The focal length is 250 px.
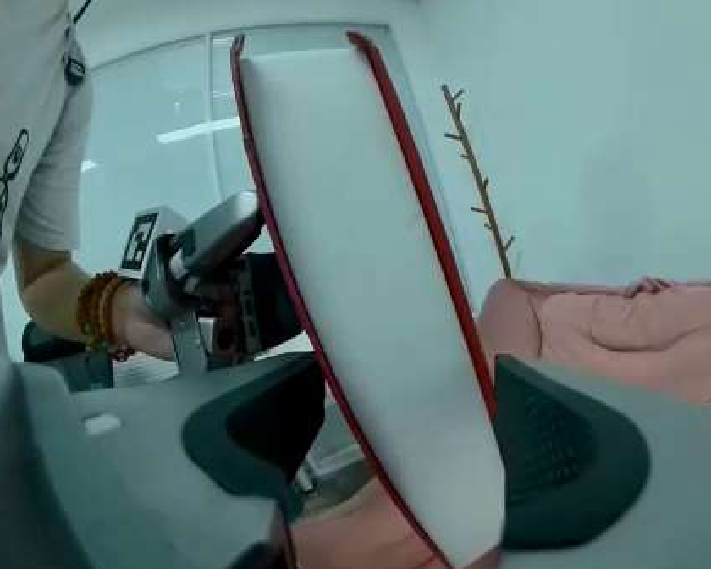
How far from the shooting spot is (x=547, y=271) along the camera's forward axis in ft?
3.296

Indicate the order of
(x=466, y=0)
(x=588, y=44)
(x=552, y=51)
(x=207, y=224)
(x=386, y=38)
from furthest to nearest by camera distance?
(x=386, y=38), (x=466, y=0), (x=552, y=51), (x=588, y=44), (x=207, y=224)

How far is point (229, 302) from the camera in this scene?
0.206 metres

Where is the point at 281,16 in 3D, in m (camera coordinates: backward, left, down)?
(-0.965, 0.511, -1.437)

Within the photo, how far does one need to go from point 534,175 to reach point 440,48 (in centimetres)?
100.7

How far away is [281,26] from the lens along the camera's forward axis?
97.6cm

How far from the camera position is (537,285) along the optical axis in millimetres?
452

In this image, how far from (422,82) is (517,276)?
4.118 ft

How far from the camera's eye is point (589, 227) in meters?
0.727

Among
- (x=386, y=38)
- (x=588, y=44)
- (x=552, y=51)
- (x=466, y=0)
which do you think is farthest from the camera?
(x=386, y=38)

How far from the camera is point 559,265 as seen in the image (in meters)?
0.930

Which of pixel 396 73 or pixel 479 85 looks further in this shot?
pixel 396 73

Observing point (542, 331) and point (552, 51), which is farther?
point (552, 51)

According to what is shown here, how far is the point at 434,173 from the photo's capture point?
3.983ft

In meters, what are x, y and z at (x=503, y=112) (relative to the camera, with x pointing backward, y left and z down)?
(-0.899, -0.685, -0.813)

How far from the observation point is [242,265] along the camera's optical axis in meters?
0.216

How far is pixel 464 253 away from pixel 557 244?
47.9 centimetres

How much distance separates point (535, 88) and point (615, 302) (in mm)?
996

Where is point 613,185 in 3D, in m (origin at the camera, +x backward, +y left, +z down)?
(-0.568, -0.905, -0.319)

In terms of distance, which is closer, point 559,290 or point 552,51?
point 559,290

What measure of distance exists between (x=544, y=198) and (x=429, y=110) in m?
0.797

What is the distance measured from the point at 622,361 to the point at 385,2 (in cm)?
207.9

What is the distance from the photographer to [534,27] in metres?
0.538
